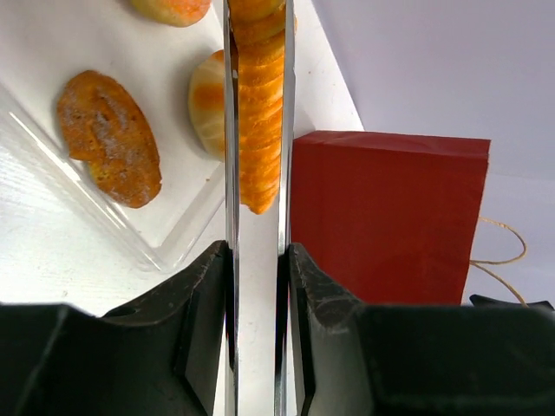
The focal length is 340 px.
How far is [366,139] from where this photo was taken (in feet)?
1.62

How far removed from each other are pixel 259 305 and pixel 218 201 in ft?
0.64

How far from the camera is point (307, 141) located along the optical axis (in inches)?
19.95

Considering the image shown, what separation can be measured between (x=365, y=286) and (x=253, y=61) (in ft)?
1.47

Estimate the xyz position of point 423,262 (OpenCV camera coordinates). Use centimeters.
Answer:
(20.5, 6.8, 45.5)

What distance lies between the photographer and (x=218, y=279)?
10.6cm

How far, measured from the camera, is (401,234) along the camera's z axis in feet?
1.51

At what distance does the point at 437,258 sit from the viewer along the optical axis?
0.44 m

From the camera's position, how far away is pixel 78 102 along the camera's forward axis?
8.72 inches

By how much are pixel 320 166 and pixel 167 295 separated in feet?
1.42

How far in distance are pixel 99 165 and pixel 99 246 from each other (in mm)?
68

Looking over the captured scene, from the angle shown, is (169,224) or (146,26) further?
(169,224)

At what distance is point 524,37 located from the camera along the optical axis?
0.48 m

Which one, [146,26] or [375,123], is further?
[375,123]

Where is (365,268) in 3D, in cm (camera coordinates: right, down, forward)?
(14.0, 8.4, 50.4)

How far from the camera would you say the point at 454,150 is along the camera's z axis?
0.42m

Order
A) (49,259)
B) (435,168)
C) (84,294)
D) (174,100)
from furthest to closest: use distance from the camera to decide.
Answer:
(435,168), (174,100), (84,294), (49,259)

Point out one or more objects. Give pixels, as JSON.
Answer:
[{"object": "clear plastic tray", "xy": [155, 247]}]
